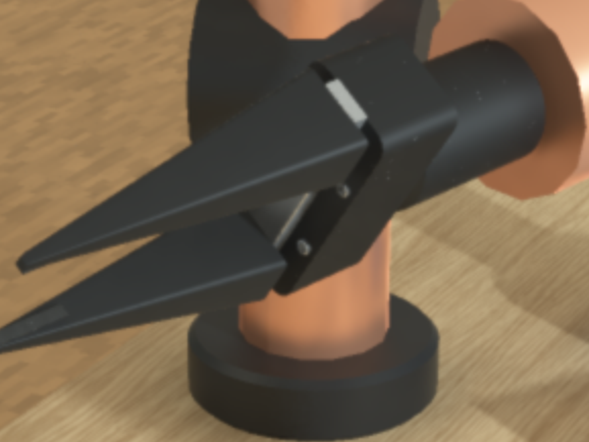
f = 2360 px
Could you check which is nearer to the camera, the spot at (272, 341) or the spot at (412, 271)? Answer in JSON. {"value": "spot at (272, 341)"}
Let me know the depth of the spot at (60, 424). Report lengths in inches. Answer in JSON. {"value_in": 47.4}
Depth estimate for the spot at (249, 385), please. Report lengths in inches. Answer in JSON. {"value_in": 46.5}
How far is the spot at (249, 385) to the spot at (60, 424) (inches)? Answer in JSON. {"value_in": 4.0}
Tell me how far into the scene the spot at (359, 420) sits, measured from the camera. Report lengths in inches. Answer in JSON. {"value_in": 46.6}
